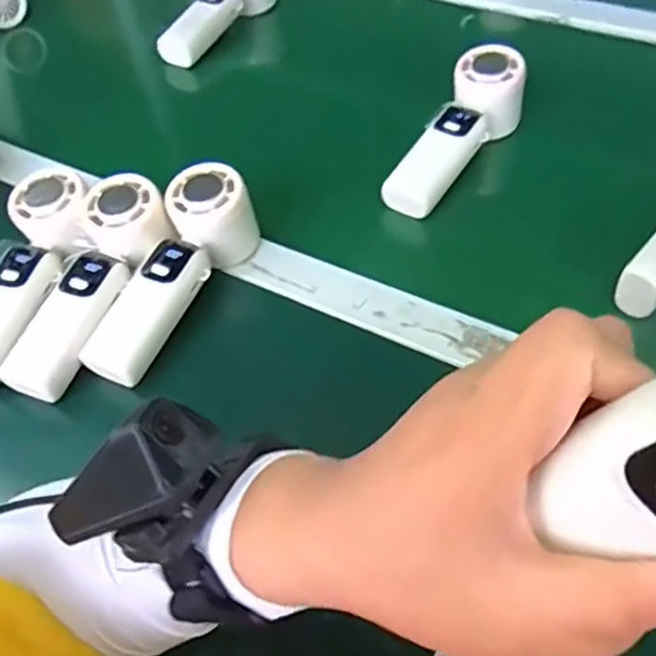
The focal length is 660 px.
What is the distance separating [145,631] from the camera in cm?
26.2

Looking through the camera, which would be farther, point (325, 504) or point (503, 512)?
point (325, 504)

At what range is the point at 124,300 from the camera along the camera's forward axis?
0.45m

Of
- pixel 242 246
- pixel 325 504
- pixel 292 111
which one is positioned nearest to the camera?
pixel 325 504

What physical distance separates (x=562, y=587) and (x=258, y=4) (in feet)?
2.39

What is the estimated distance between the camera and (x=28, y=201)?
48.7cm

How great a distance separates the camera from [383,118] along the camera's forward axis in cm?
76.7

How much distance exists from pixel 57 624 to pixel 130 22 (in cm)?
104.4

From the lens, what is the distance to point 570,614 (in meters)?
0.16

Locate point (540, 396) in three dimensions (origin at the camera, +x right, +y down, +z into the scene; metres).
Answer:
(0.050, 0.016, 0.154)

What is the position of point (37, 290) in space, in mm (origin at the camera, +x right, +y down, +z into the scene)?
(-200, -25, 468)

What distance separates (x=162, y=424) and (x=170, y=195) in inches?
11.90

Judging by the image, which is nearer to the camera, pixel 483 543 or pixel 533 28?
pixel 483 543

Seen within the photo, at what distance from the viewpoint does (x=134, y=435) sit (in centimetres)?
19.9

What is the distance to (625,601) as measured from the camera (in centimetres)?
15.2

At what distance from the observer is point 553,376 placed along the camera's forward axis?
0.15 metres

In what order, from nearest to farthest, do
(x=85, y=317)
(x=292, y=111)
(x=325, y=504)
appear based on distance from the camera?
(x=325, y=504) < (x=85, y=317) < (x=292, y=111)

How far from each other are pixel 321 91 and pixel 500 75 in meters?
0.28

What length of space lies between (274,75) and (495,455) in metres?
0.68

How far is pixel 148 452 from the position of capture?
0.20m

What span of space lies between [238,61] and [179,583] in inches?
25.14

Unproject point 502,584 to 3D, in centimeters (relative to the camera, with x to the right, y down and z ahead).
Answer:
(4.4, 6.4, 16.1)

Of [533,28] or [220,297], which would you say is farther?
[533,28]
